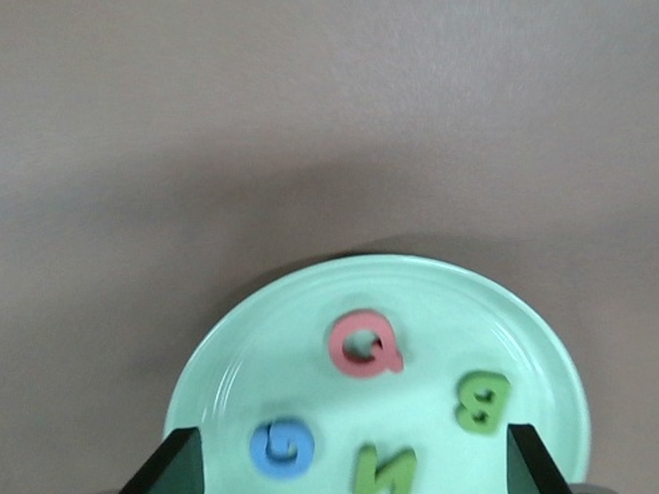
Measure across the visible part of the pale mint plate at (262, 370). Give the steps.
Actual size ≈ 19.0 cm
Edge pixels: (168, 409), (587, 409)
Size in pixels = 587 - 168 = 419 px
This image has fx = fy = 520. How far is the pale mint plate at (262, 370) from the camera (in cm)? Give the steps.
Distance = focal length * actual size / size in pixels = 520 * 19.0 / 419 = 23.6 cm
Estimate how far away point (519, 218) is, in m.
0.24
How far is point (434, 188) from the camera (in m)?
0.24
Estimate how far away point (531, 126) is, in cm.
23.4
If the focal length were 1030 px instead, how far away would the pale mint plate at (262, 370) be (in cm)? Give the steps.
Distance = focal length * actual size / size in pixels = 1030 * 19.0 / 419 = 46.7 cm
